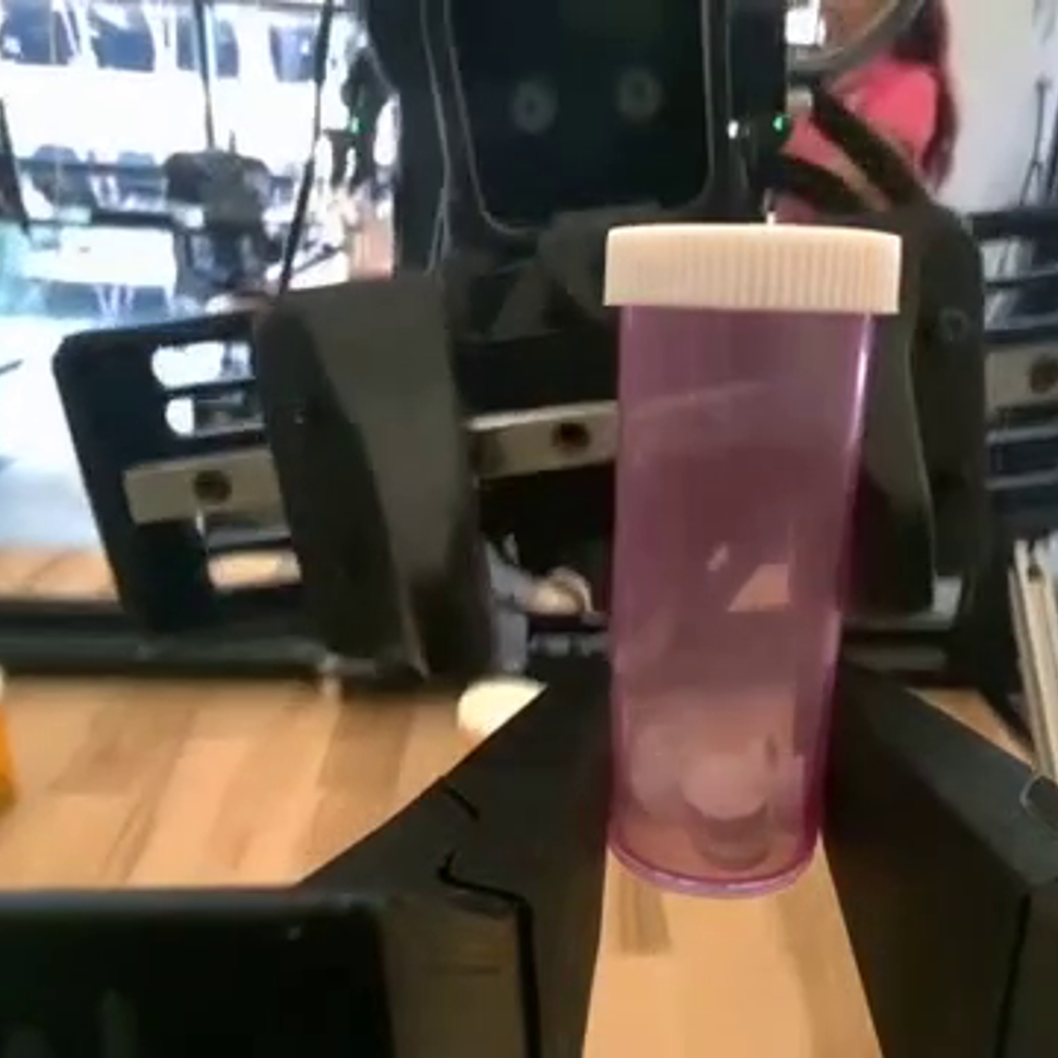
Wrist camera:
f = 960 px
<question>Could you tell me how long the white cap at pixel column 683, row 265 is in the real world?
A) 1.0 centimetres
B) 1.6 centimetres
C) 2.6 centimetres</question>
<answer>C</answer>
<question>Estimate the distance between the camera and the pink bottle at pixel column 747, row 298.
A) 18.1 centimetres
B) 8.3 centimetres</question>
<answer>B</answer>
